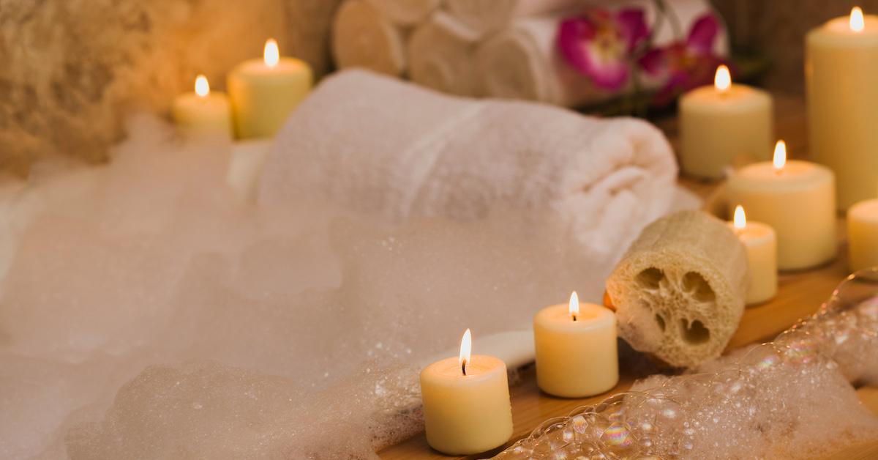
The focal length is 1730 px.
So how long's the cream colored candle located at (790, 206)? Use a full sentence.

The span of the cream colored candle located at (790, 206) along its longest direction is 0.079m.

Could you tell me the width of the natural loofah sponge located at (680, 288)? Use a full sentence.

To grasp the natural loofah sponge located at (680, 288), the gripper must open about 0.075m.

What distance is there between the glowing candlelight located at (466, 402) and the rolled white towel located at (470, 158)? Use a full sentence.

Measured point to point, the glowing candlelight located at (466, 402) and the rolled white towel located at (470, 158) are 0.281m apart.

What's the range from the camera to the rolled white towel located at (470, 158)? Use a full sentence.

From where the picture was taken, the rolled white towel located at (470, 158) is about 1.160m away.

